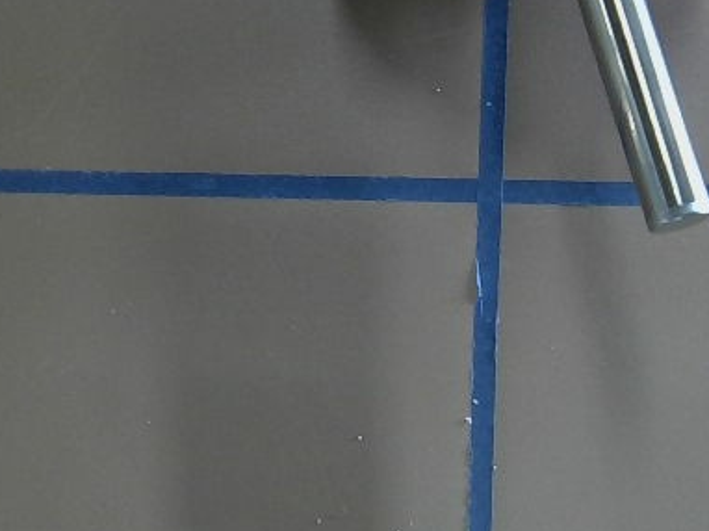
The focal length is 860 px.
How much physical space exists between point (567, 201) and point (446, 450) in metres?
0.115

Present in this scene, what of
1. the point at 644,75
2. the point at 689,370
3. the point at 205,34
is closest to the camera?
the point at 644,75

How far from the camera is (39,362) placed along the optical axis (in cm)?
38.2

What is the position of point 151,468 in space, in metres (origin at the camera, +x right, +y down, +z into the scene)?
(-0.086, 0.087, 0.373)

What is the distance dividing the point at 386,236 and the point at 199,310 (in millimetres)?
85

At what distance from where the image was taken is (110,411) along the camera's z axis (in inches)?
14.83

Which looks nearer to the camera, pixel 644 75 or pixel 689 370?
pixel 644 75

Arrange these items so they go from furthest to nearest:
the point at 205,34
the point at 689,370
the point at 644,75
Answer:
the point at 205,34 → the point at 689,370 → the point at 644,75

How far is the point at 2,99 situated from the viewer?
386 mm

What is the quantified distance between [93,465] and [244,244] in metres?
0.114

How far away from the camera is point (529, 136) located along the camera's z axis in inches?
13.82

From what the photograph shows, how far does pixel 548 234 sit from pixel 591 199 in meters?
0.023

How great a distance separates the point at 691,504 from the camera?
0.337 metres

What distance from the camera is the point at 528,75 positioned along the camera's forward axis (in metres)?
0.352

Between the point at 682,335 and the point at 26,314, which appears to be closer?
the point at 682,335

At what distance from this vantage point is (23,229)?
1.260 feet

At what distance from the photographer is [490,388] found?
35.1 cm

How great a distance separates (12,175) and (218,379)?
0.124 m

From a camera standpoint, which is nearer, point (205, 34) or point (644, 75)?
point (644, 75)

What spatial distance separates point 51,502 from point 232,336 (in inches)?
4.19

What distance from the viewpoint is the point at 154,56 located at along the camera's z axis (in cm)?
37.6

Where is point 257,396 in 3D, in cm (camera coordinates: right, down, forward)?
(-4.1, 5.5, 36.7)

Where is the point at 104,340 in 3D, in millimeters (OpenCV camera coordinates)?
(-105, 32, 378)
